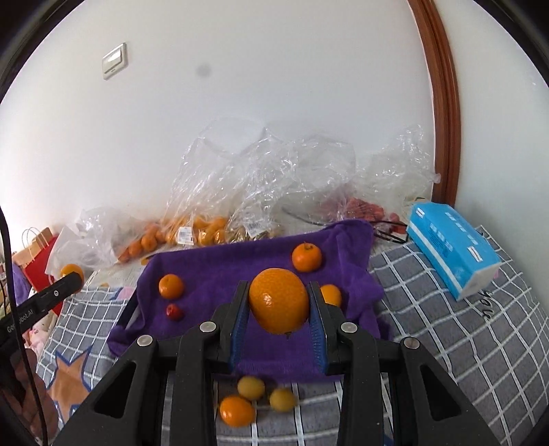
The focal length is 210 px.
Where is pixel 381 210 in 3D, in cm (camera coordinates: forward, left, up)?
(36.2, -19.2, 4.4)

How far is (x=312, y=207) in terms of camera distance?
1.153 feet

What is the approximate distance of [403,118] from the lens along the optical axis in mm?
382

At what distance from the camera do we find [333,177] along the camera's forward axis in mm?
295

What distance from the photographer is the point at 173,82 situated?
1.117ft

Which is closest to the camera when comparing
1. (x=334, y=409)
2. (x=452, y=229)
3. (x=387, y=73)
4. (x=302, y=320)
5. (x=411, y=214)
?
(x=302, y=320)

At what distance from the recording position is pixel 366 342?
0.067 metres

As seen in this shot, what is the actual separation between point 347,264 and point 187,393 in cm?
24.0

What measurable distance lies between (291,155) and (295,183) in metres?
0.086

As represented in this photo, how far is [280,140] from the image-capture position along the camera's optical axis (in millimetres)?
404

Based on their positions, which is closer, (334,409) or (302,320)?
(302,320)

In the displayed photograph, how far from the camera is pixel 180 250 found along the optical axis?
1.147ft

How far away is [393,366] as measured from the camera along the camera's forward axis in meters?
0.062

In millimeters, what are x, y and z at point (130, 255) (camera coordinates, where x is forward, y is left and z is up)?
(415, 355, -51)

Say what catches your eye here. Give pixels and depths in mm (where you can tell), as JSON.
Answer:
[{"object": "small orange fruit", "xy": [331, 295], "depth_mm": 228}, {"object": "blue tissue box", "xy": [453, 250], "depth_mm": 198}, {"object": "small red fruit", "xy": [174, 311], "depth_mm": 252}, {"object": "grey checked blanket", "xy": [463, 329]}]

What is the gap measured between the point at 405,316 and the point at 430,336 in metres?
0.044

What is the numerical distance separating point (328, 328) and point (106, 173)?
0.658 m

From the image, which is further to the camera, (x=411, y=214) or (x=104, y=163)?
(x=104, y=163)
